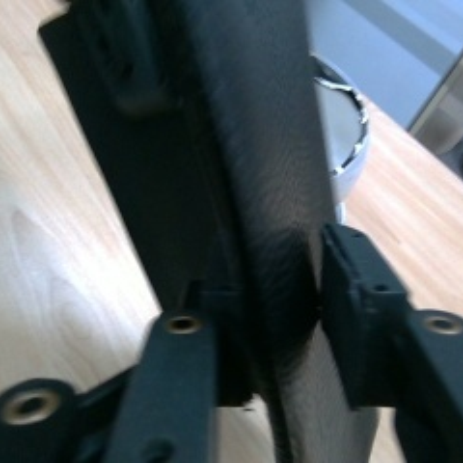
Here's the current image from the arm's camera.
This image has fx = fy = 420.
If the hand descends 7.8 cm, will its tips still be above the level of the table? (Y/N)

Y

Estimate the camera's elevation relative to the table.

The camera is at 22.6 cm.

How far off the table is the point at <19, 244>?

Its height is 0.0 cm.

